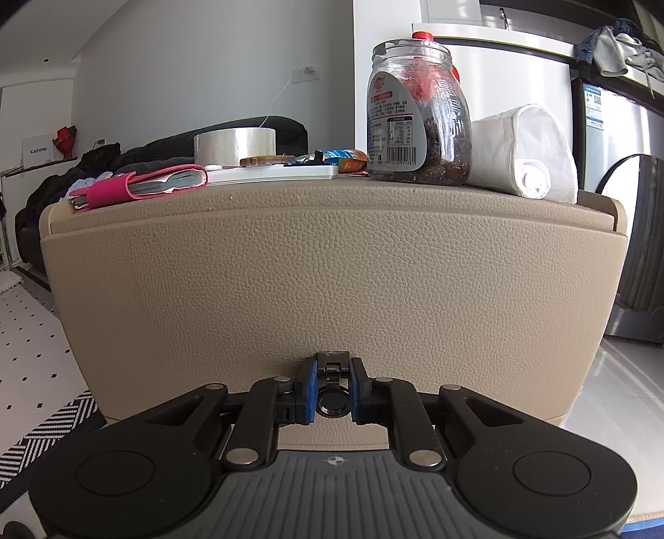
Which is the closer of the two, the point at (167, 394) or the spot located at (332, 282)? Answer: The spot located at (332, 282) sits closer.
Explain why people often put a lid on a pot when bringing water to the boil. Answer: A lid traps heat and steam, so the water boils sooner and less energy is wasted.
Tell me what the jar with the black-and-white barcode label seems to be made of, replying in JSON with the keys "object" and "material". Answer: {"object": "jar", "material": "clear glass or plastic"}
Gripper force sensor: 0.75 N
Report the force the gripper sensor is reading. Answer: The gripper force sensor reads 0.75 N.
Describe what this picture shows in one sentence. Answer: A black gripper points at a beige, leather-textured piece of furniture with a labelled jar, a roll of tape, a pink item and other odds and ends on top, in a room with white walls.
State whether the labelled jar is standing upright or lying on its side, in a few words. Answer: Standing upright
